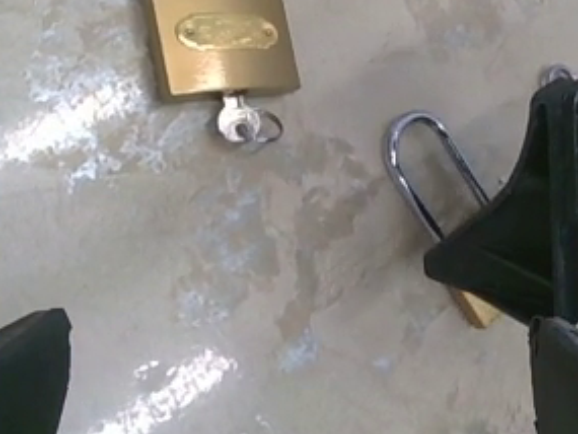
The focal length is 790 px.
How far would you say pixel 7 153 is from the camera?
0.295 meters

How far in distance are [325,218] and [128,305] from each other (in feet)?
0.343

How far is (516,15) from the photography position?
0.476 meters

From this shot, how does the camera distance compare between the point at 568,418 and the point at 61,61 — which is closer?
the point at 568,418

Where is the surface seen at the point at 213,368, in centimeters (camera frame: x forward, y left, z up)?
(32.8, 3.0, -6.2)

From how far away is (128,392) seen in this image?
0.306m

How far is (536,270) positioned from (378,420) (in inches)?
4.30

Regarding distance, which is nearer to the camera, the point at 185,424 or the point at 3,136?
the point at 3,136

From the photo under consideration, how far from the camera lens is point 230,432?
327mm

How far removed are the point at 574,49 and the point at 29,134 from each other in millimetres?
359

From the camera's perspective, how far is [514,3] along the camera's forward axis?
47.8 cm

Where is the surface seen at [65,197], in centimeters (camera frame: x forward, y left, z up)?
(30.5, 8.4, 0.7)

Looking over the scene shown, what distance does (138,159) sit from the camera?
324 millimetres

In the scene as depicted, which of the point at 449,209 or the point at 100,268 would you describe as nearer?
the point at 100,268

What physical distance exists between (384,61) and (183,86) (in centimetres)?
12.8

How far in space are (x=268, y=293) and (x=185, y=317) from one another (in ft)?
0.135

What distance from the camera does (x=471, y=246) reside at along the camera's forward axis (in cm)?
33.2

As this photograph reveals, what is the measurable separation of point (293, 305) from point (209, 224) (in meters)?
0.053

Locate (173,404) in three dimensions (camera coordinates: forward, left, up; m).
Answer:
(0.316, 0.045, -0.074)

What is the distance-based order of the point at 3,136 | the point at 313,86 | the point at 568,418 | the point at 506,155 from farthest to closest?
the point at 506,155
the point at 313,86
the point at 3,136
the point at 568,418

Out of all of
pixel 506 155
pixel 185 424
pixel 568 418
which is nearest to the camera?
pixel 568 418

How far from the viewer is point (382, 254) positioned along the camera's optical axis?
0.387m

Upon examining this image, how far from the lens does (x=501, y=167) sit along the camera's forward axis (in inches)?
17.57
